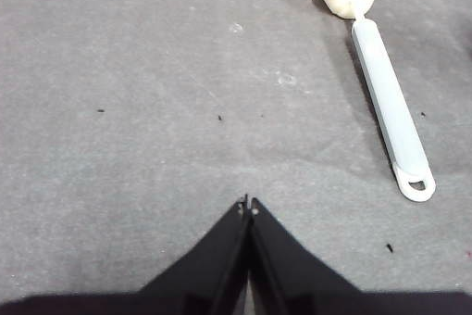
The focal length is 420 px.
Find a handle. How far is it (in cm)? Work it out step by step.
Position in the image: (400, 133)
Endpoints: (377, 114), (406, 104)
Apparent size = √((406 − 377)² + (114 − 104)²) = 31 px
True size ≈ 2.0 cm
Depth = focal length × true size ÷ apparent size = 420 × 2.0 ÷ 31 = 27.1 cm
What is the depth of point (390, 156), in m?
0.264
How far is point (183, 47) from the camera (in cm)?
32.1
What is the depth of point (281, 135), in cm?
26.6
